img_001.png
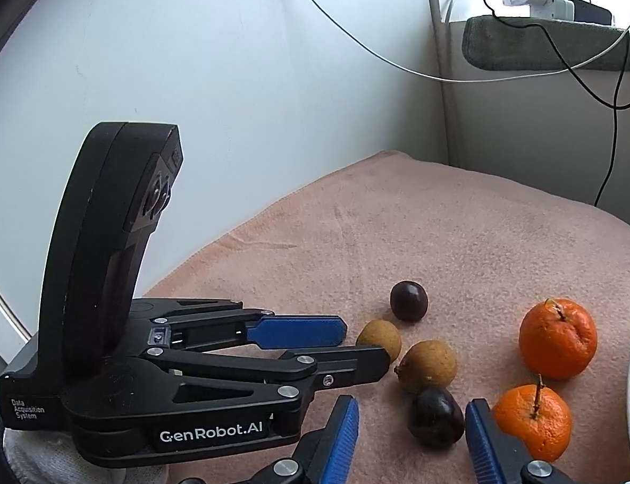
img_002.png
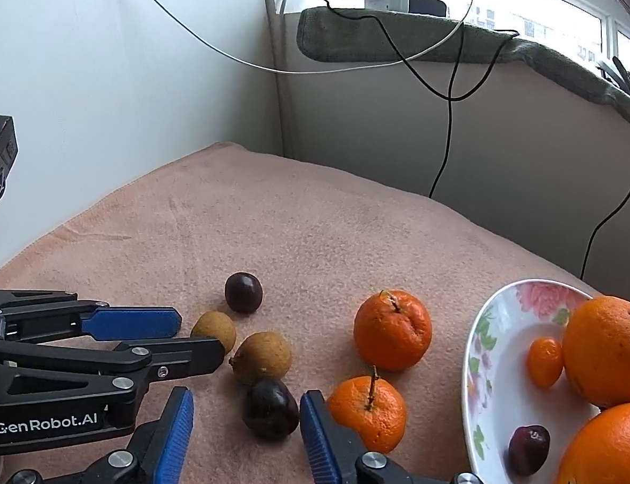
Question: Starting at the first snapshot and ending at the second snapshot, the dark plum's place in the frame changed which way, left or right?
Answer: Left

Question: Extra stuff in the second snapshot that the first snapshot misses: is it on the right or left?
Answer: Right

